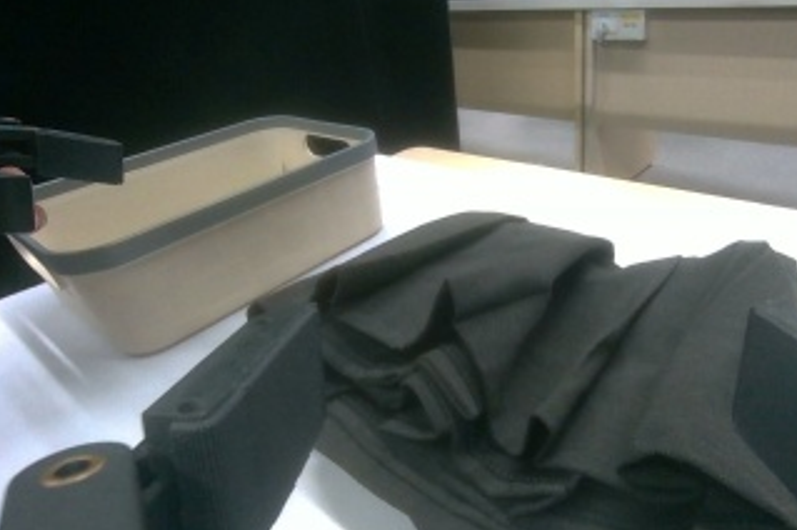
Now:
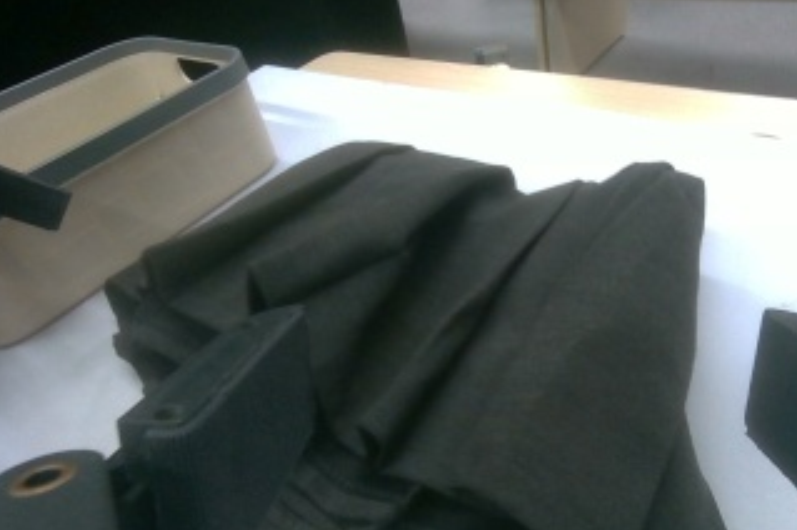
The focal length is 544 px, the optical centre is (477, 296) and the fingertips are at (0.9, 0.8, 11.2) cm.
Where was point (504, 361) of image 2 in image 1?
[649, 379]
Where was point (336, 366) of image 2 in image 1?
[500, 372]
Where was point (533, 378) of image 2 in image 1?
[692, 383]
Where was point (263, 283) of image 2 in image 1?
[455, 296]
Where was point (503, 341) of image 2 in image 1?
[637, 369]
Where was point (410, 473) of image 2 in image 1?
[570, 465]
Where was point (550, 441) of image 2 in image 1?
[720, 425]
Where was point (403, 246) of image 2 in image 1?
[550, 286]
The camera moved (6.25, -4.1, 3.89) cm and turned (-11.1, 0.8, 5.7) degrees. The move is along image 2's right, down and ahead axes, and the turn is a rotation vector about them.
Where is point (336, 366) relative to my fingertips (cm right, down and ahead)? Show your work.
Match in image 1: (500, 372)
Lens distortion: small
With the camera's turn undone = (500, 372) rotated by (11.1, -0.8, -5.7) degrees = (494, 264)
Disparity in x = 494 - 336 = 158 px
Pixels from centre = 494 - 477 = 17 px
Depth = (focal length * move right - pixels from centre * move ahead) / disparity = (544 * 6.25 - 17 * 3.89) / 158 = (3400 - 66.13) / 158 = 3333.87 / 158 = 21.1 cm
Right of the camera = (x - centre x) * depth / focal length = (336 - 477) * 21.1 / 544 = -5.5 cm
Down from the camera = (y - centre y) * depth / focal length = (366 - 296) * 21.1 / 544 = 2.7 cm
Offset = (right, down, depth) - fingertips = (-5.5, 2.7, 21.1) - (0.9, 0.8, 11.2) = (-6.4, 1.9, 9.9) cm
Between the fingers? no
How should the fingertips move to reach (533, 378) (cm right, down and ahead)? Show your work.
Match in image 1: (692, 383)
Lens distortion: small
With the camera's turn undone = (692, 383) rotated by (11.1, -0.8, -5.7) degrees = (684, 256)
Disparity in x = 684 - 533 = 151 px
Pixels from centre = 684 - 477 = 207 px
Depth = (focal length * move right - pixels from centre * move ahead) / disparity = (544 * 6.25 - 207 * 3.89) / 151 = (3400 - 805.23) / 151 = 2594.77 / 151 = 17.2 cm
Right of the camera = (x - centre x) * depth / focal length = (533 - 477) * 17.2 / 544 = 1.8 cm
Down from the camera = (y - centre y) * depth / focal length = (378 - 296) * 17.2 / 544 = 2.6 cm
Offset = (right, down, depth) - fingertips = (1.8, 2.6, 17.2) - (0.9, 0.8, 11.2) = (0.9, 1.8, 6.0) cm
Between the fingers? no
